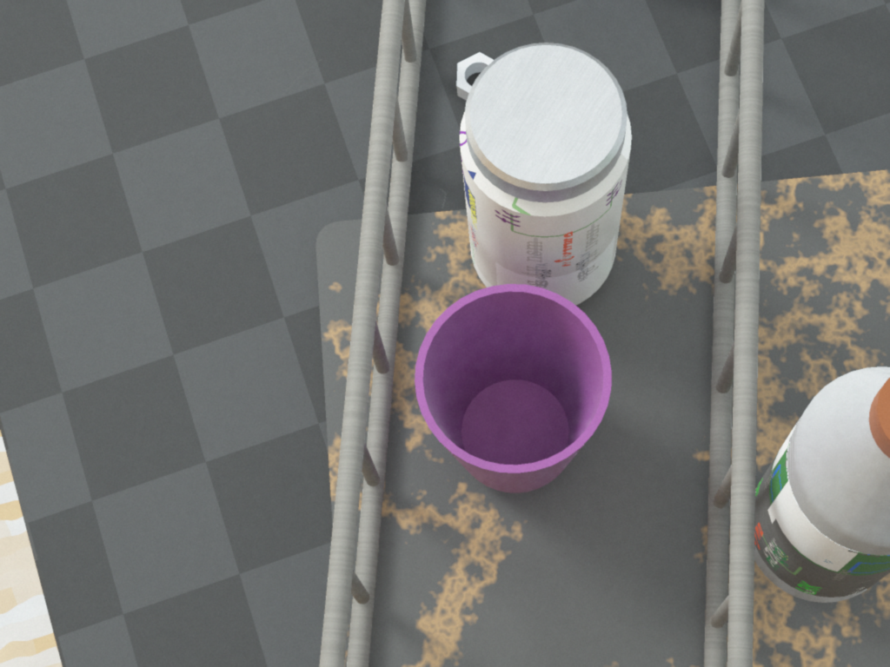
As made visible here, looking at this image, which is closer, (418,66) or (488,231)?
(488,231)

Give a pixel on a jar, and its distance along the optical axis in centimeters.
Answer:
[545,169], 56.9 centimeters

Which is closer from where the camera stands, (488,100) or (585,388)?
(488,100)

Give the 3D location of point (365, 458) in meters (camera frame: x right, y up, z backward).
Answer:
(-0.030, -0.048, -0.621)

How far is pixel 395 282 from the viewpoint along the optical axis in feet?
2.280

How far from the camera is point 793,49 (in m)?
0.731

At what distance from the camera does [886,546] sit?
532 mm

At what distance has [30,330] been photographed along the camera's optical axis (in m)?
0.709

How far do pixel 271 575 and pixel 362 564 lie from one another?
0.041m

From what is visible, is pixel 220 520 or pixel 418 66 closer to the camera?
pixel 220 520

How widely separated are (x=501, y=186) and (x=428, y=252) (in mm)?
134

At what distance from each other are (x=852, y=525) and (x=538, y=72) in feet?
0.630

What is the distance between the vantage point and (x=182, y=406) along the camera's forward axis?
0.695 m

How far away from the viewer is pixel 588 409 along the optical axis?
62.6 centimetres

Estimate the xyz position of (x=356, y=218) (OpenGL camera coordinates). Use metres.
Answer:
(-0.039, 0.051, -0.717)

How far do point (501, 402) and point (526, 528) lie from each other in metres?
0.054

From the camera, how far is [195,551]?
676 mm

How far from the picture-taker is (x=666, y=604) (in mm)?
658
